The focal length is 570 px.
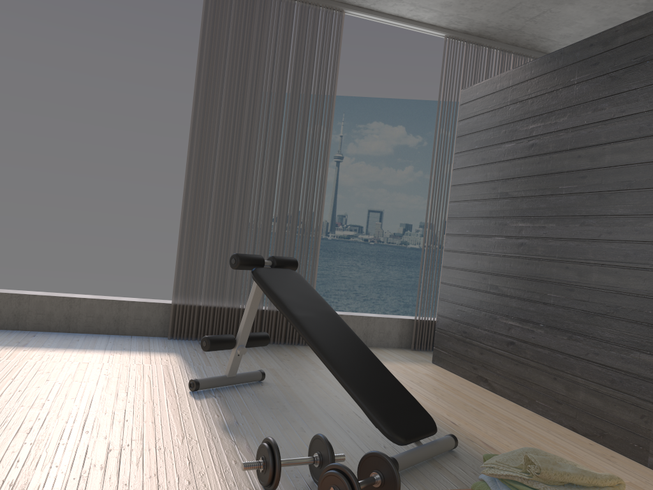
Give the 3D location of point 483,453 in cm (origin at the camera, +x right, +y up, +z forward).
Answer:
(69, -92, 250)

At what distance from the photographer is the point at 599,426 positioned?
281 centimetres

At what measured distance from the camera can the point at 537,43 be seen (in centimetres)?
492

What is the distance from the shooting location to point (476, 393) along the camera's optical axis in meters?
3.57

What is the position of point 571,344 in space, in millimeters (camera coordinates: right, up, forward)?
(1319, -537, 3042)

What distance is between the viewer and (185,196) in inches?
167

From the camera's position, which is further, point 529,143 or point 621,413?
point 529,143

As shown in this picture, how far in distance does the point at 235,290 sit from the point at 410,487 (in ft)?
8.51

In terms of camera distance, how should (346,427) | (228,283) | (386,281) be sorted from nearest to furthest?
(346,427) → (228,283) → (386,281)

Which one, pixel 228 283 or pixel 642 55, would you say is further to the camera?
pixel 228 283

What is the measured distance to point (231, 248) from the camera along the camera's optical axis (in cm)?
436

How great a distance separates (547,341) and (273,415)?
5.32 ft

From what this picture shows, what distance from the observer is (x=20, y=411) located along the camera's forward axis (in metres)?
2.41

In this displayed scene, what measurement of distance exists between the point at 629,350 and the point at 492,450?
823 mm

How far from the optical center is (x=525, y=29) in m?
4.66

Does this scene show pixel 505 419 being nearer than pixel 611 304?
No

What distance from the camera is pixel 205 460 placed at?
6.89ft

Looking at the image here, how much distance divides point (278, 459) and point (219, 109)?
3.08 metres

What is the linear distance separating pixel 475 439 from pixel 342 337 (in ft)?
2.59

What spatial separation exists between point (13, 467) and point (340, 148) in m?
33.2

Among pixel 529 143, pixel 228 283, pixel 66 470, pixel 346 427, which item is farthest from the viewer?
pixel 228 283

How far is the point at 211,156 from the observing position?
14.1ft

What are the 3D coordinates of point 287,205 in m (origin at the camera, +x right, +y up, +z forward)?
(-0.31, 0.32, 4.51)
